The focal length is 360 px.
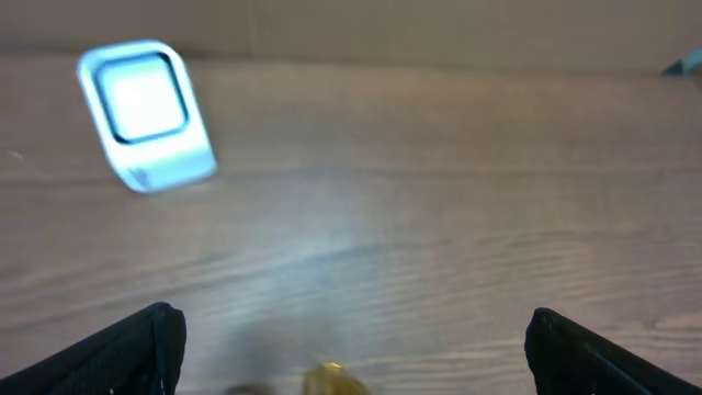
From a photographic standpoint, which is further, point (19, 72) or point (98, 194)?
point (19, 72)

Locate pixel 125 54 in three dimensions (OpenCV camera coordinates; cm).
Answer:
(-21.2, -13.5, 33.1)

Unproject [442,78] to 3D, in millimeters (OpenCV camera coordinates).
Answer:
(129, -171, 509)

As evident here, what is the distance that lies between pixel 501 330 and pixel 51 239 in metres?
0.483

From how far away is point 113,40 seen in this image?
16.57 inches

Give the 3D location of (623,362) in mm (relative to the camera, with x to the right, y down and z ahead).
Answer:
(50, 30, 65)

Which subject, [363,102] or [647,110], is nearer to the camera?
[363,102]

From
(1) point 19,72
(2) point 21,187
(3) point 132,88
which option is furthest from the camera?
(1) point 19,72

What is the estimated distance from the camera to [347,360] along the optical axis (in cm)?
36.2

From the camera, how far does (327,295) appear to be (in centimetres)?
38.0

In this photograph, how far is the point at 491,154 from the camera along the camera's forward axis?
481 millimetres

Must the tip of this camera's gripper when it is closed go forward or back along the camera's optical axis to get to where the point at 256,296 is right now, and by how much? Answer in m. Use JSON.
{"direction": "forward", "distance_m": 0.272}

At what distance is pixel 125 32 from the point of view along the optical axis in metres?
0.413

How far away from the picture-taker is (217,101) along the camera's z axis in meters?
0.433

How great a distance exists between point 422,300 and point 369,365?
91mm

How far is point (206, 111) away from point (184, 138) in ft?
0.309

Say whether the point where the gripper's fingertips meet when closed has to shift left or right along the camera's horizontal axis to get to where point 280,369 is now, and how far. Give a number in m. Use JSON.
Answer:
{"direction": "left", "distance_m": 0.070}

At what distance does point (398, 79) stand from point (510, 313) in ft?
1.088

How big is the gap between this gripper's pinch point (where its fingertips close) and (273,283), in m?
0.296

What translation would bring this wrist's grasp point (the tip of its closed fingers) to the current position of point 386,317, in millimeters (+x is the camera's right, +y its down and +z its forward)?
(38, 95, 289)

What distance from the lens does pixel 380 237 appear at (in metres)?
0.413

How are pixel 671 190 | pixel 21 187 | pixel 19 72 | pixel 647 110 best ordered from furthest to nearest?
pixel 647 110 > pixel 671 190 > pixel 19 72 > pixel 21 187

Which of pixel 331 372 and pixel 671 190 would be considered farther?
pixel 671 190

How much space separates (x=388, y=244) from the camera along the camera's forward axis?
41.1 cm

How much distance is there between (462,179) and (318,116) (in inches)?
7.88

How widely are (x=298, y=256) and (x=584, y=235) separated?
0.371 metres

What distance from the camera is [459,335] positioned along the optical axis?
391 mm
